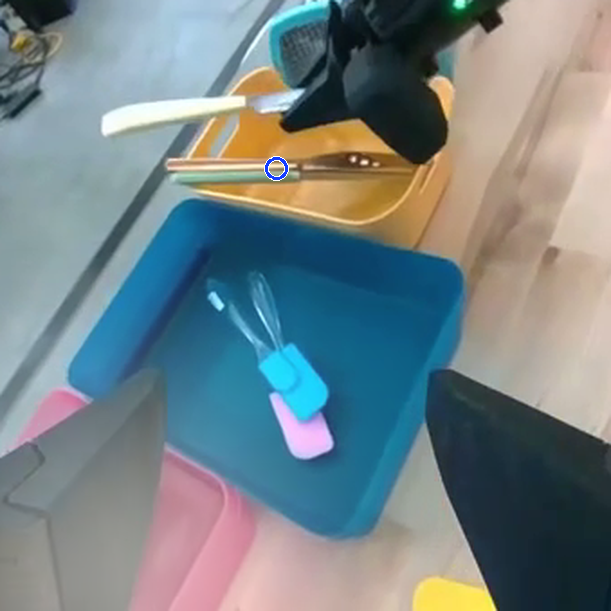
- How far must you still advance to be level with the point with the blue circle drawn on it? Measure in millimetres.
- 395 mm.
